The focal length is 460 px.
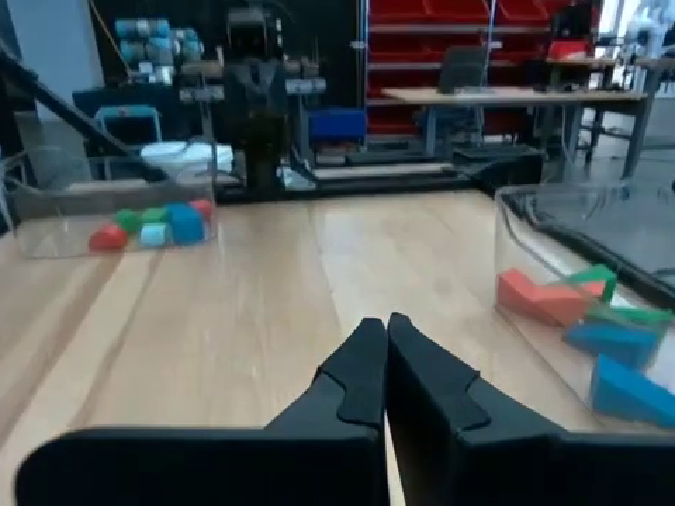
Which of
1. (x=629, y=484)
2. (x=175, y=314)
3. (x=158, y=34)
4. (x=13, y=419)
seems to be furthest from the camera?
(x=158, y=34)

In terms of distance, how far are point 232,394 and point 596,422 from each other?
0.252 m

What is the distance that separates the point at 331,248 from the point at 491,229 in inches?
8.78

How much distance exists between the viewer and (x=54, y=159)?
2.146ft

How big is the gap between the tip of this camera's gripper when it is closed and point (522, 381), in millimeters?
272

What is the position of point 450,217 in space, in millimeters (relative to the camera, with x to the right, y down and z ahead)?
(165, -52, 663)

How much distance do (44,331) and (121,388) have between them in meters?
0.129

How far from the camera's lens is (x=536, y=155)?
94.69 inches

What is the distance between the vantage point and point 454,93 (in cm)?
322.7

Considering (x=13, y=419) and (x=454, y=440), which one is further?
(x=13, y=419)

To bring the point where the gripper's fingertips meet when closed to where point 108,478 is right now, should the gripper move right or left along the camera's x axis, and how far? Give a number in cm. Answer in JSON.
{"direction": "left", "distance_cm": 3.0}

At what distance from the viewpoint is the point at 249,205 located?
0.727 metres

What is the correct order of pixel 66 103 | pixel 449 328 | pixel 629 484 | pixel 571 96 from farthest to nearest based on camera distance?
pixel 571 96, pixel 66 103, pixel 449 328, pixel 629 484

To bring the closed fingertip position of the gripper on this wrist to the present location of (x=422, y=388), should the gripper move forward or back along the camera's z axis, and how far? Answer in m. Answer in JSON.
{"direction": "back", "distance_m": 0.037}

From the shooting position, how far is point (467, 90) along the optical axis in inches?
132.17

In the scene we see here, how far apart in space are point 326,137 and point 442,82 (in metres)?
0.978

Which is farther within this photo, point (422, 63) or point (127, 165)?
point (422, 63)

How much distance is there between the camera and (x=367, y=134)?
369.5 cm

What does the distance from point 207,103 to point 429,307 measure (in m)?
0.345

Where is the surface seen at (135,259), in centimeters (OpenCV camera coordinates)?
(-24.0, 0.8, 54.9)

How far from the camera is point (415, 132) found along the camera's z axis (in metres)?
3.726

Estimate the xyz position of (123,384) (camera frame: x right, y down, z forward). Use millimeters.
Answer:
(-161, 99, 345)

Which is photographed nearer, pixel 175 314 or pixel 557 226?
pixel 175 314

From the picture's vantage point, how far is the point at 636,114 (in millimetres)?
3099

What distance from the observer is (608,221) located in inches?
19.54

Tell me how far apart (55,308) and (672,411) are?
20.43 inches

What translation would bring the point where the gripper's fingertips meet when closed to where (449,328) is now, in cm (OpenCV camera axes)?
(8.7, 4.7, 29.5)
